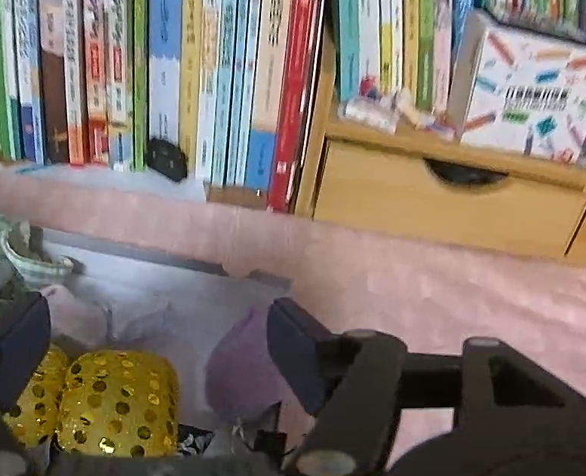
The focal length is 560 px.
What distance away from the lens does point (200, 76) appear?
1.487ft

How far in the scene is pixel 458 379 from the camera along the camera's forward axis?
3.49 inches

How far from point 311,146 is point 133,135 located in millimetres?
161

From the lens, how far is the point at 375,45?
457 millimetres

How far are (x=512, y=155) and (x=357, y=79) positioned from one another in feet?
0.473

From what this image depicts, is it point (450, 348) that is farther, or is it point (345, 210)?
point (345, 210)

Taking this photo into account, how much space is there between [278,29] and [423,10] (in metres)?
0.125

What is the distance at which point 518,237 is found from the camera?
463 millimetres

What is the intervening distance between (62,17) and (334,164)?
0.819ft

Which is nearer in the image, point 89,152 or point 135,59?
point 135,59

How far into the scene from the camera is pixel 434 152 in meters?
0.433

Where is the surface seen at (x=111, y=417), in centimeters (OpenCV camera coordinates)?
(-7.2, 7.6, 21.6)

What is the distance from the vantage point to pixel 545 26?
39.2 centimetres

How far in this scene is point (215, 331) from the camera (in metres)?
0.350

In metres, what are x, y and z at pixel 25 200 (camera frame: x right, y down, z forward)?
(-0.219, -0.029, 0.426)

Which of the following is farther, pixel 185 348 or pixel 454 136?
pixel 454 136

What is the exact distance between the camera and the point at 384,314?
0.396 m

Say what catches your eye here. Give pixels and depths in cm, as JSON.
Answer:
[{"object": "yellow sequined pouch", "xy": [117, 402], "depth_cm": 22.2}]
